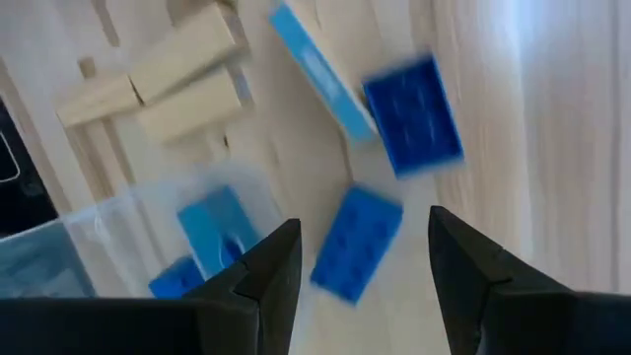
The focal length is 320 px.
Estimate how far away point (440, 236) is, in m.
0.094
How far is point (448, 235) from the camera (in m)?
0.090
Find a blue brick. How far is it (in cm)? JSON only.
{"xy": [356, 242], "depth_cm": 17.8}
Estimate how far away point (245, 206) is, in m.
0.217
